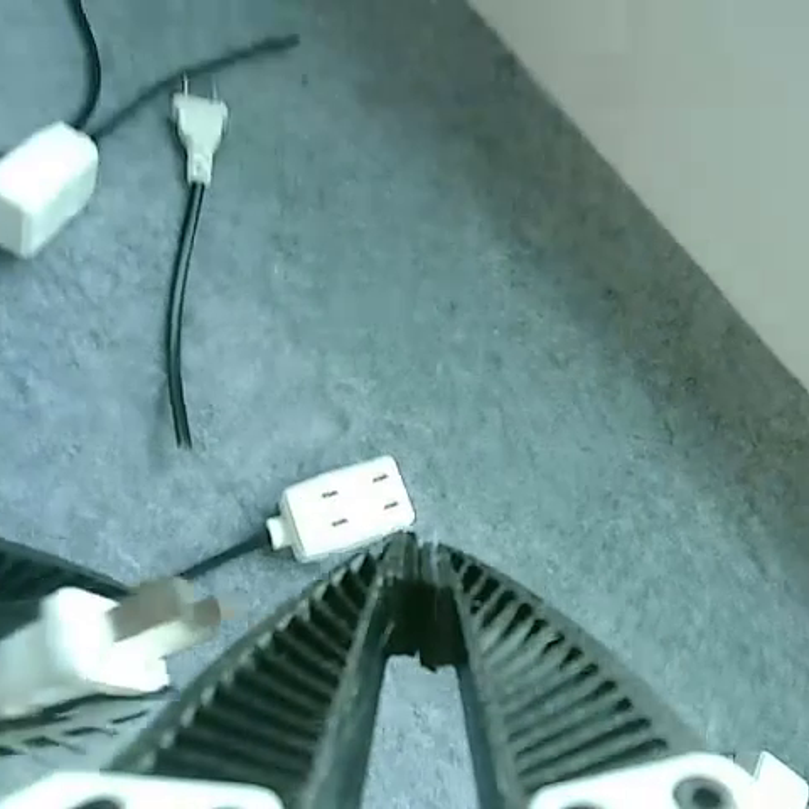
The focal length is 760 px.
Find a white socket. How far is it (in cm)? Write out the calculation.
Location: (337, 508)
Edges: (272, 533), (405, 489)
Span in the image = √((405 − 272)² + (533 − 489)²) = 140 px
True span ≈ 5.4 cm
Distance from the camera = focal length × true span ÷ span in the image = 760 × 5.4 ÷ 140 = 29.3 cm
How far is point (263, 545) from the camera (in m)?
0.298
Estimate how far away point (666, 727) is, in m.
0.082
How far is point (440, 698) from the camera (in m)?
0.310
